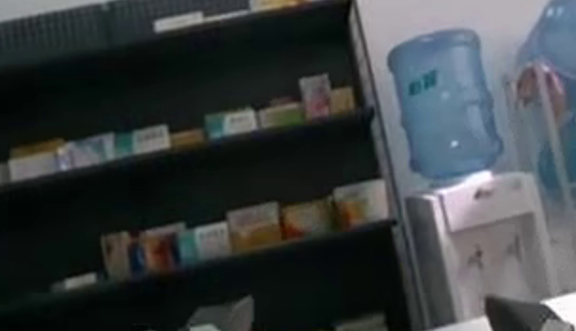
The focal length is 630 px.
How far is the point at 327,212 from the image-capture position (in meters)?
1.856

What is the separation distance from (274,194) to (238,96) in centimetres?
32.4

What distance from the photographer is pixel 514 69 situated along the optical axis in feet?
5.991

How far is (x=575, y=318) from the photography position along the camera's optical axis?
592 mm

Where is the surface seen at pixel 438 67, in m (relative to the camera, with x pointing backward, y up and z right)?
(-1.636, 0.260, 0.403)

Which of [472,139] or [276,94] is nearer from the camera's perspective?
[472,139]

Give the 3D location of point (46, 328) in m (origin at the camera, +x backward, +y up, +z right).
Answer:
(-1.929, -0.483, -0.711)

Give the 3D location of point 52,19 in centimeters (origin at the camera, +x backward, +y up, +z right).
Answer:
(-194.8, 43.7, -70.4)

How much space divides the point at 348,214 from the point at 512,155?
0.536m

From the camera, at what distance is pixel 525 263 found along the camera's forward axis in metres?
1.601

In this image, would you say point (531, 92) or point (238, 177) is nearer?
point (531, 92)

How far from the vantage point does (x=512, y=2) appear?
1968 millimetres

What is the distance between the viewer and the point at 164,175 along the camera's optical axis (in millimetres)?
1959

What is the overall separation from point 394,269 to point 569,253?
55.7 cm

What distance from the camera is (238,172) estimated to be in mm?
1957

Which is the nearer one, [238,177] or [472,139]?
[472,139]

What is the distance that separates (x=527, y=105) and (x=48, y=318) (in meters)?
1.541

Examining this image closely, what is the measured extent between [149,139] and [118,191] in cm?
25.2

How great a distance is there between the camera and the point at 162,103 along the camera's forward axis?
6.401 ft

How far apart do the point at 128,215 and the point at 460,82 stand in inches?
42.05

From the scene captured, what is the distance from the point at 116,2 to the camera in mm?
1951
